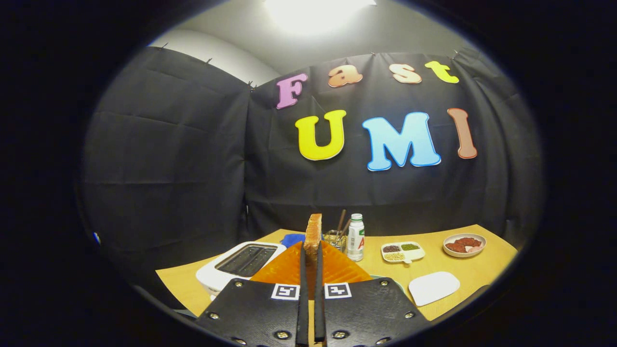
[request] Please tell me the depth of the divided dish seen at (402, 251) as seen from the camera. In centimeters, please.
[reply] 45.5cm
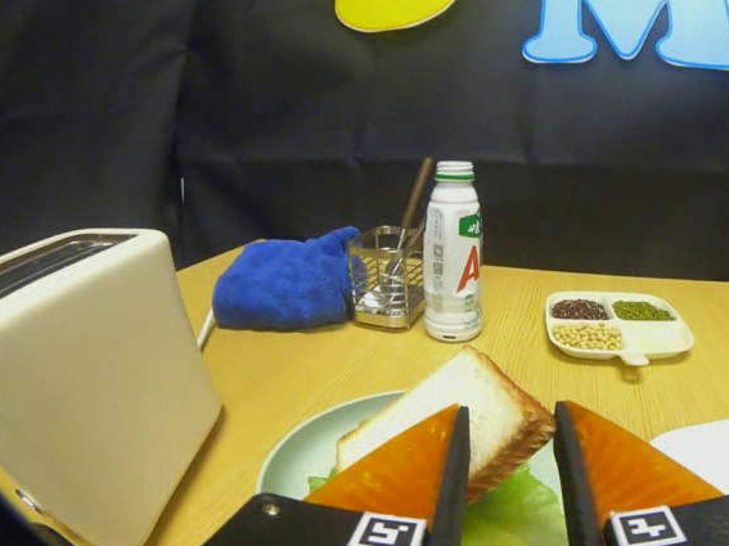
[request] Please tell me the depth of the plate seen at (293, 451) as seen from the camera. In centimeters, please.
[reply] 25.3cm
